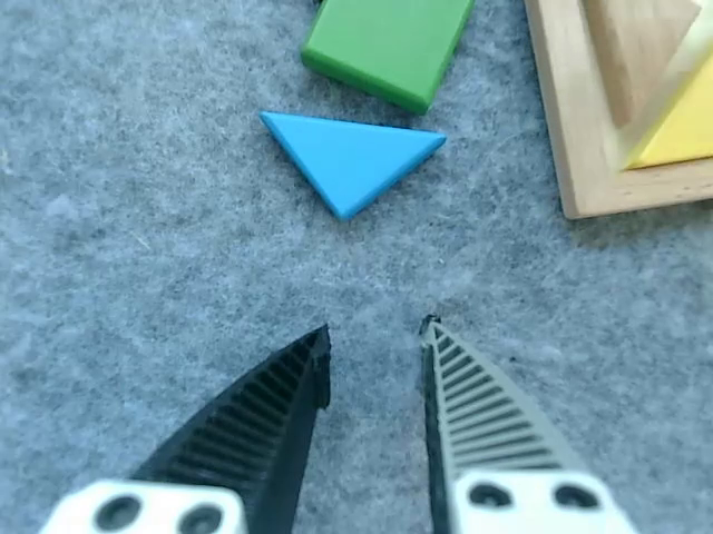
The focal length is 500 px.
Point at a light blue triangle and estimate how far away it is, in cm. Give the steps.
Pixel: (351, 159)
Edges: (342, 219), (353, 121)
Size in pixels = √((353 - 342)² + (219 - 121)²) = 99 px
True size ≈ 2.4 cm
Distance = focal length · true size / size in pixels = 500 · 2.4 / 99 = 12.1 cm
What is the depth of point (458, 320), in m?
0.127
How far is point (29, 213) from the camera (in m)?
0.129
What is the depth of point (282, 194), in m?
0.129
